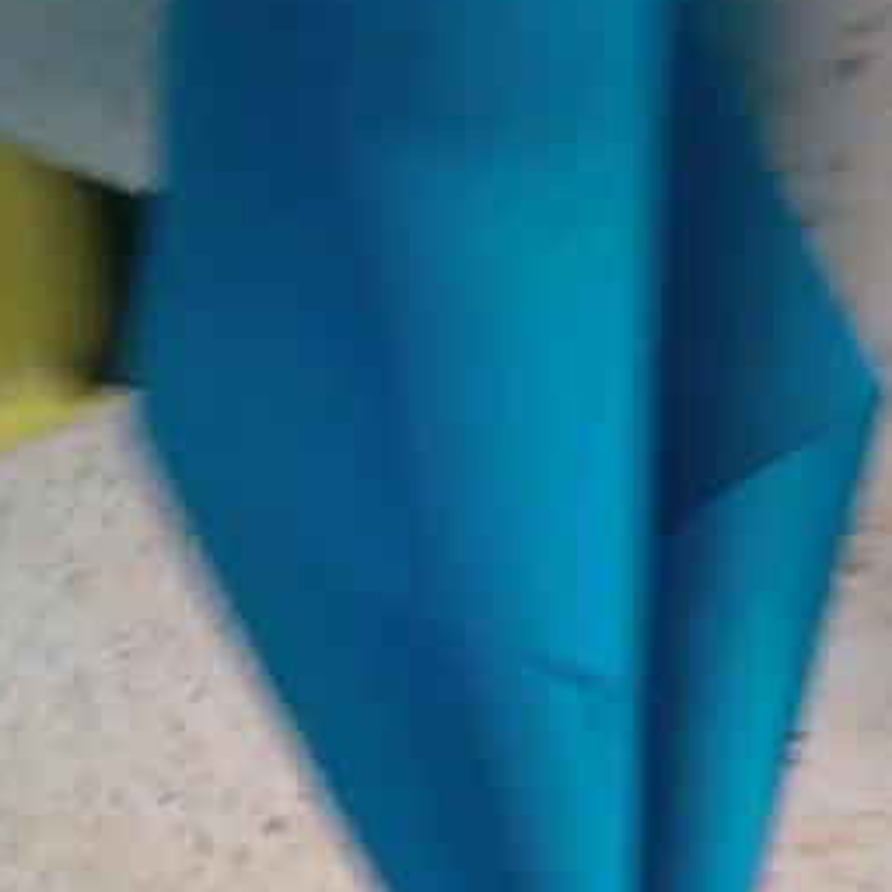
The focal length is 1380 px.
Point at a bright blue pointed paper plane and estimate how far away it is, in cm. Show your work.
Location: (512, 397)
Edges: (238, 620), (876, 400)
Apparent size = √((876 − 238)² + (620 − 400)²) = 675 px
True size ≈ 8.1 cm
Depth = focal length × true size ÷ apparent size = 1380 × 8.1 ÷ 675 = 16.6 cm
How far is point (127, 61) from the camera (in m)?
0.27
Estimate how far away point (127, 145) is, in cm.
27.1
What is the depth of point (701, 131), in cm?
17.7
